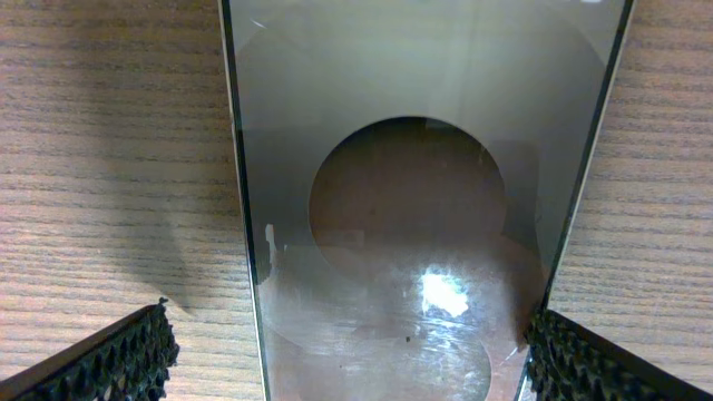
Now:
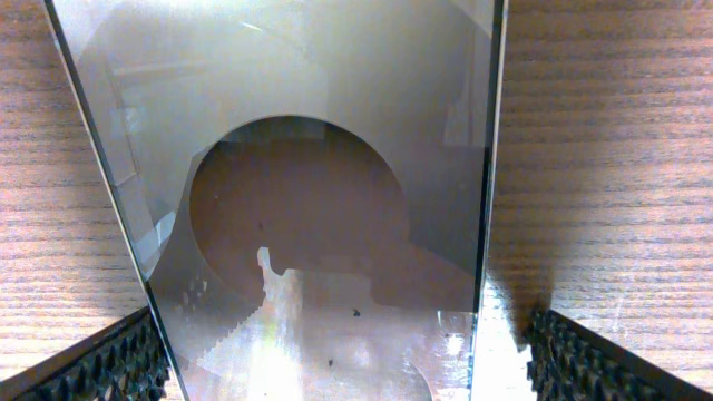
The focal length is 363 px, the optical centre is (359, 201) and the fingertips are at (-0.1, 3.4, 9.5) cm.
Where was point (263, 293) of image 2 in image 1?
[359, 272]
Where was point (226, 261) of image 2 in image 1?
[333, 241]
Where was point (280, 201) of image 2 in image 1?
[392, 191]
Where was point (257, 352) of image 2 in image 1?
[341, 326]
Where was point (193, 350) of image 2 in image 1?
[281, 321]
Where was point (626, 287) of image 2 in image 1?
[666, 289]
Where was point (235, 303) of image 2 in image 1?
[333, 279]
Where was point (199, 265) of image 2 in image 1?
[308, 242]
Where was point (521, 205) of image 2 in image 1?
[590, 210]
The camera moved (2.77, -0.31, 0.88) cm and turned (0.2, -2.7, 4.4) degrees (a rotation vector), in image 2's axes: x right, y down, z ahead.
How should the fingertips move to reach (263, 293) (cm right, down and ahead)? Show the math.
Same point in image 1: (359, 272)
Lens distortion: small
Without the rotation = (359, 272) rotated by (-0.2, 2.7, -4.4) degrees = (382, 273)
Parallax in x = 382 - 263 = 119 px
Pixels from centre = 382 - 359 = 23 px
Depth = (focal length * move right - pixels from centre * move ahead) / parallax = (363 * 2.77 - 23 * 0.88) / 119 = (1005.51 - 20.24) / 119 = 985.27 / 119 = 8.3 cm
Right of the camera = (x - centre x) * depth / focal length = (263 - 359) * 8.3 / 363 = -2.2 cm
Down from the camera = (y - centre y) * depth / focal length = (293 - 201) * 8.3 / 363 = 2.1 cm
From the fingertips = (right, down, depth) - fingertips = (-2.2, 2.1, 8.3) - (-0.1, 3.4, 9.5) = (-2.1, -1.3, -1.2) cm
Between the fingers? maybe
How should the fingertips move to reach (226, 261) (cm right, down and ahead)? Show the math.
Same point in image 1: (333, 241)
Lens distortion: small
Without the rotation = (333, 241) rotated by (-0.2, 2.7, -4.4) degrees = (353, 243)
Parallax in x = 353 - 226 = 127 px
Pixels from centre = 353 - 359 = -6 px
Depth = (focal length * move right - pixels from centre * move ahead) / parallax = (363 * 2.77 - (-6) * 0.88) / 127 = (1005.51 - (-5.28)) / 127 = 1010.79 / 127 = 8.0 cm
Right of the camera = (x - centre x) * depth / focal length = (226 - 359) * 8.0 / 363 = -2.9 cm
Down from the camera = (y - centre y) * depth / focal length = (261 - 201) * 8.0 / 363 = 1.3 cm
From the fingertips = (right, down, depth) - fingertips = (-2.9, 1.3, 8.0) - (-0.1, 3.4, 9.5) = (-2.8, -2.1, -1.5) cm
Between the fingers? no
